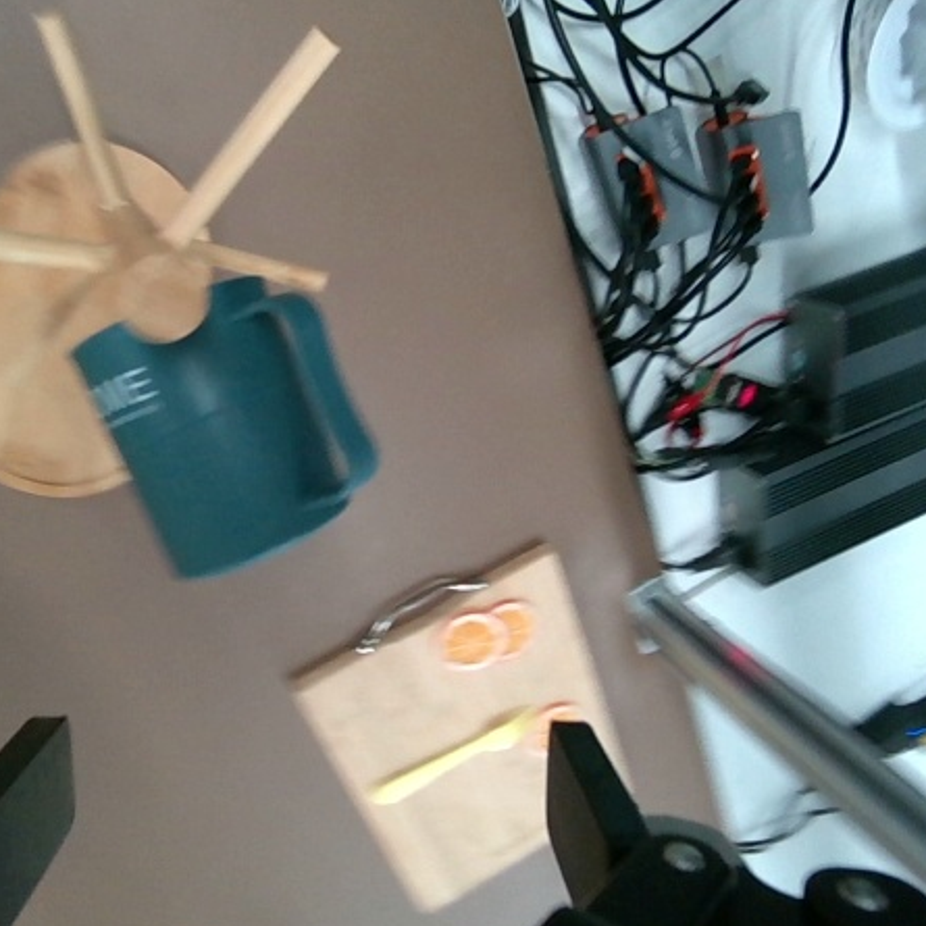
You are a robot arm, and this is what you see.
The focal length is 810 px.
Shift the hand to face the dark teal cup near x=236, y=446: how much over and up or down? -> 3.3 cm to the left and 5.8 cm up to line up with the dark teal cup near x=236, y=446.
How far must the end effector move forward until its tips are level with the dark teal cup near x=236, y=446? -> Approximately 11.9 cm.
